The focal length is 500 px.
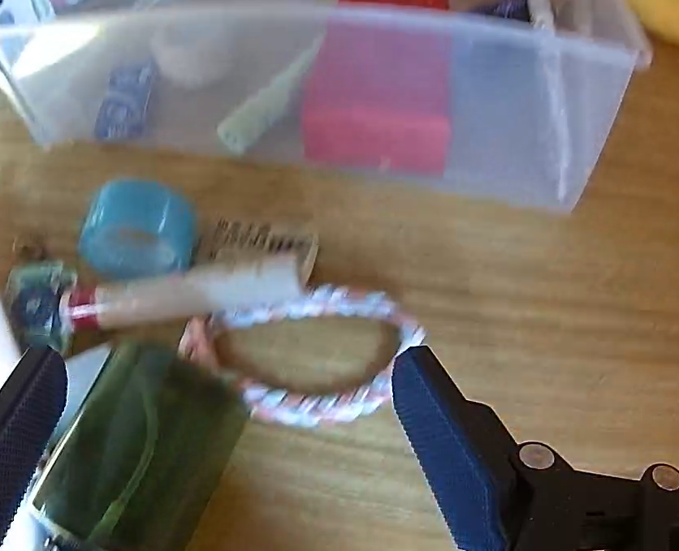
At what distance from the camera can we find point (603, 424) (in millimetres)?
136

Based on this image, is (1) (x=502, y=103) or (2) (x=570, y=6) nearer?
(1) (x=502, y=103)

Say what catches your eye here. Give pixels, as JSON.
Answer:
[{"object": "green bottle", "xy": [139, 458]}]

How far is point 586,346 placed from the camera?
0.150 m

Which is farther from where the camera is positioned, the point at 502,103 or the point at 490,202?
the point at 490,202

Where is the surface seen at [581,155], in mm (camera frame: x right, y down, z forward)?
(84, -37, 153)

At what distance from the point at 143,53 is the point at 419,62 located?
0.097 metres

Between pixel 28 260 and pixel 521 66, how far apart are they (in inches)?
7.81

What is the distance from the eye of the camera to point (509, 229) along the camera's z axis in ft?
0.581

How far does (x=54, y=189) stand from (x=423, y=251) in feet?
0.550

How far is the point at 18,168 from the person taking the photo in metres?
0.217

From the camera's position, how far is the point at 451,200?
0.609ft

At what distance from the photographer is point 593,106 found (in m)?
0.134

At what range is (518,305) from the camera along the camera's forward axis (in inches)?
6.33

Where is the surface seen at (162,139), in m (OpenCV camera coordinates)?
(-0.076, -0.059, 0.203)

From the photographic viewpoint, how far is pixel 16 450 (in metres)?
0.073

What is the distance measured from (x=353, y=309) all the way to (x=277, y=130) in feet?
0.244
